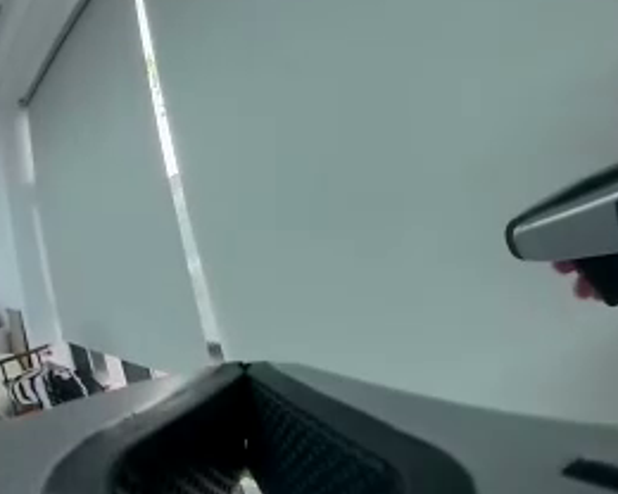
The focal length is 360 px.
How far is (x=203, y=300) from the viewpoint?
1.196 meters

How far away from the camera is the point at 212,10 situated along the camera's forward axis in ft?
3.054

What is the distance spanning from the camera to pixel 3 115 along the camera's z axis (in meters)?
1.985

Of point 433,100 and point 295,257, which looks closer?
point 433,100

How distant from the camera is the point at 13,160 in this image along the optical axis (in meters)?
2.036

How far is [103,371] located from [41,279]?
32.35 inches

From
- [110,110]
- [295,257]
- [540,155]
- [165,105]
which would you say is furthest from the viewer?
[110,110]

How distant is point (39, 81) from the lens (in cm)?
184.3

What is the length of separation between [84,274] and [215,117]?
135.0cm

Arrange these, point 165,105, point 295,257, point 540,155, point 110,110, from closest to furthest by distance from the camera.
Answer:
point 540,155, point 295,257, point 165,105, point 110,110

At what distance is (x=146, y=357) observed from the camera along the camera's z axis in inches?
58.89

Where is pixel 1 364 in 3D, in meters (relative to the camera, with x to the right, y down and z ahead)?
(-1.764, 0.784, 1.638)

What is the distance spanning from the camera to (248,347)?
1124 mm

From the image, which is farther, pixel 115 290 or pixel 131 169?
pixel 115 290

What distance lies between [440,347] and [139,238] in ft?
3.801

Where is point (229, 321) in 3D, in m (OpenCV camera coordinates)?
(-0.252, 0.248, 1.149)

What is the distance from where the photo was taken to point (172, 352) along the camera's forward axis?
1.365 meters

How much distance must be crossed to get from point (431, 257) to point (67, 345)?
8.455 ft

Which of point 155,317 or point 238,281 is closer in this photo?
point 238,281

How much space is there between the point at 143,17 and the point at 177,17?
23.1cm

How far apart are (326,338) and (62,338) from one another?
2.240m

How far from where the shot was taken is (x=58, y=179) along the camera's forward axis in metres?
1.805

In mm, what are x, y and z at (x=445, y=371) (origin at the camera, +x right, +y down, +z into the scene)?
(303, 276, 789)
